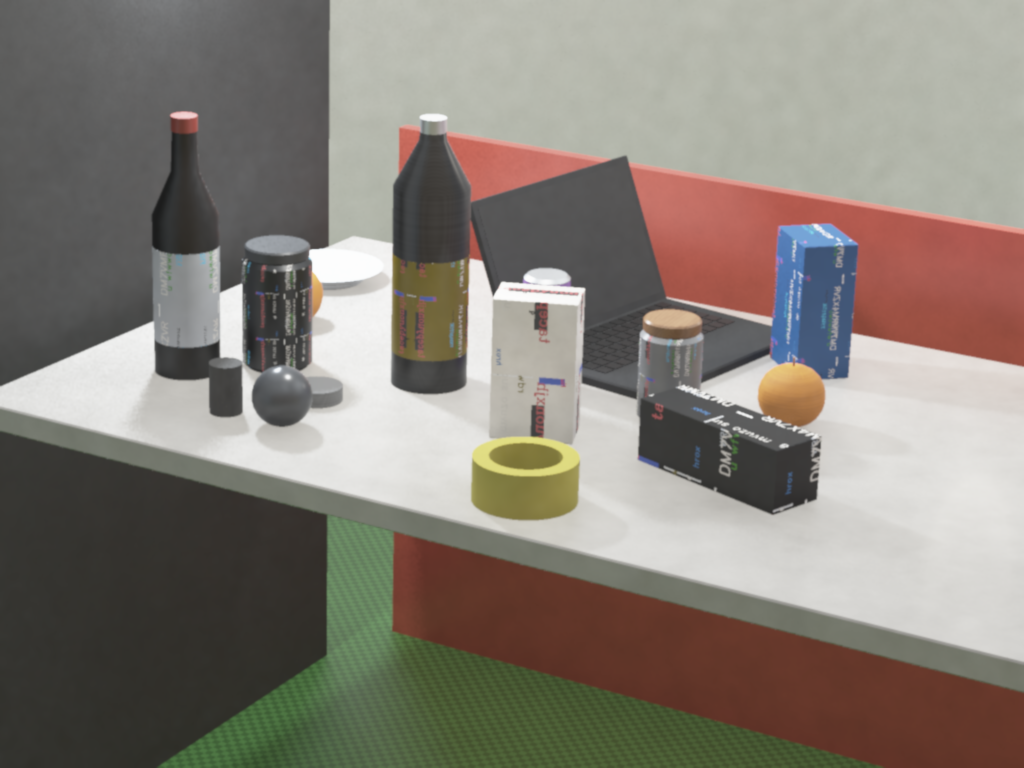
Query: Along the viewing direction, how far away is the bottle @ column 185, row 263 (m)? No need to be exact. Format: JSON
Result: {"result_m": 2.9}
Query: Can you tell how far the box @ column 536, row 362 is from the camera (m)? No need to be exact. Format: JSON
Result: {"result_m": 2.8}
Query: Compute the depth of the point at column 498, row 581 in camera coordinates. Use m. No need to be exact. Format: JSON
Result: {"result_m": 3.7}
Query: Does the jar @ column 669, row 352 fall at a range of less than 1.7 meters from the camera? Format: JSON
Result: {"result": false}
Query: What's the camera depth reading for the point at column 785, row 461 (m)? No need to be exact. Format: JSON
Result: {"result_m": 2.6}
